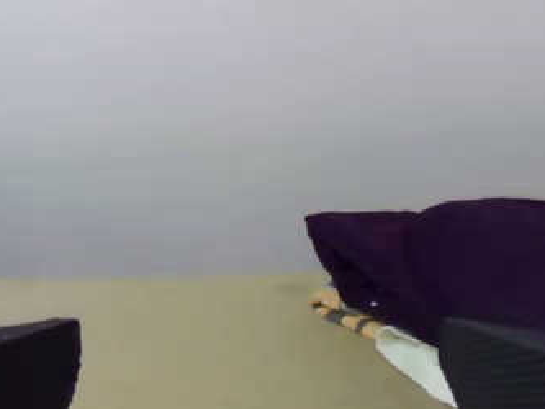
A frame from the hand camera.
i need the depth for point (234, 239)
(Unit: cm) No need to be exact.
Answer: Approximately 67 centimeters.
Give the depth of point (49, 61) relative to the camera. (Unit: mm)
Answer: Approximately 636 millimeters.
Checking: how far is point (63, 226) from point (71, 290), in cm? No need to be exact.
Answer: Approximately 15 centimeters.
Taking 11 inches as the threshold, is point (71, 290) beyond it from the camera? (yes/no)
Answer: Yes.
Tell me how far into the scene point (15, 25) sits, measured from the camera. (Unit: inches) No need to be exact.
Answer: Approximately 25 inches.
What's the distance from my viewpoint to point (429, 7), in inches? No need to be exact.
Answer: Approximately 23 inches.
